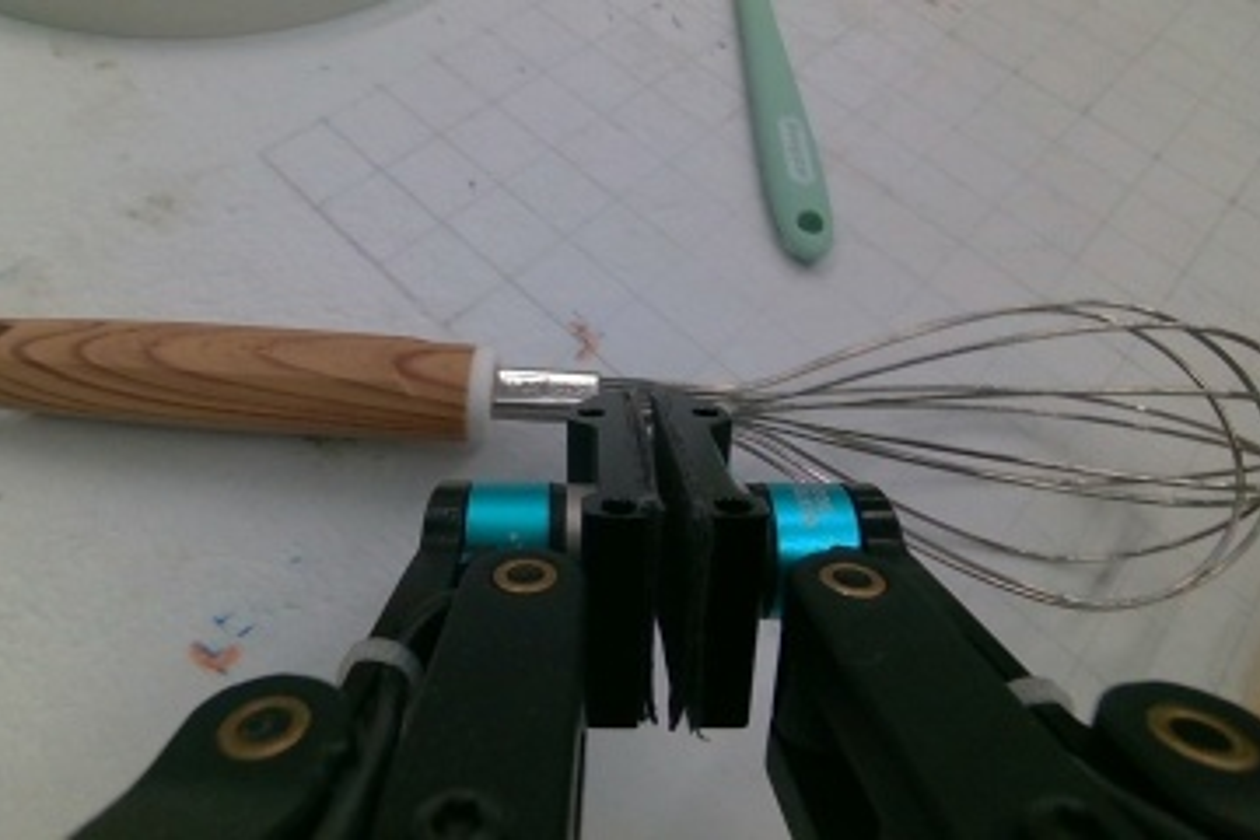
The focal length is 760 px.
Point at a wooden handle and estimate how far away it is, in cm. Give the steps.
Pixel: (183, 376)
Edges: (166, 421), (172, 324)
Apparent span = √((172 - 166)² + (421 - 324)²) = 97 px
Real span ≈ 1.8 cm
Depth = focal length × real span / apparent span = 760 × 1.8 / 97 = 14.1 cm
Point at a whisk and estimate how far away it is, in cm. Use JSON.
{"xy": [1048, 425], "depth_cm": 17.5}
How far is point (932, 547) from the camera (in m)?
0.158
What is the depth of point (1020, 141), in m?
0.222
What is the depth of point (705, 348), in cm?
17.6
